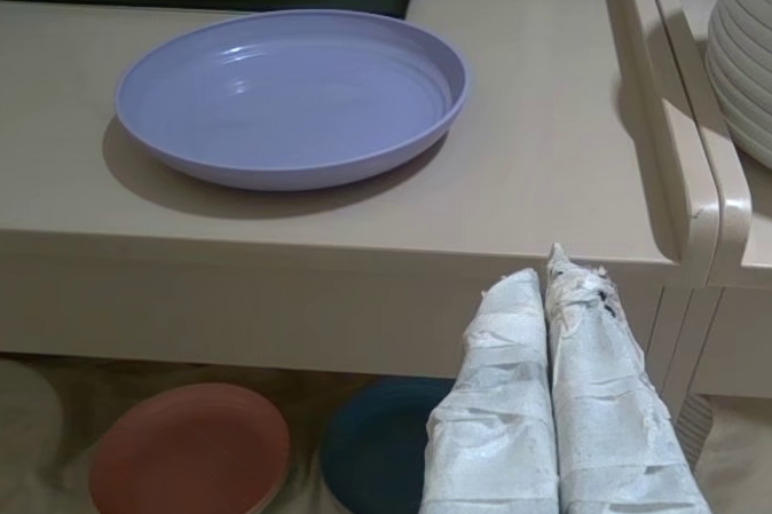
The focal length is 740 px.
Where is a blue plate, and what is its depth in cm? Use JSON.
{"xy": [375, 437], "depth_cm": 74.7}
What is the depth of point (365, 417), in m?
0.756
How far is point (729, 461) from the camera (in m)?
0.598
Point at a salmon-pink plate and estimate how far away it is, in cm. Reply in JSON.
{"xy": [191, 455], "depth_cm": 73.9}
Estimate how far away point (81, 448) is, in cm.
75.7
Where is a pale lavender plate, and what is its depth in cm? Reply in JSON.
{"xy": [289, 100], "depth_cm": 43.2}
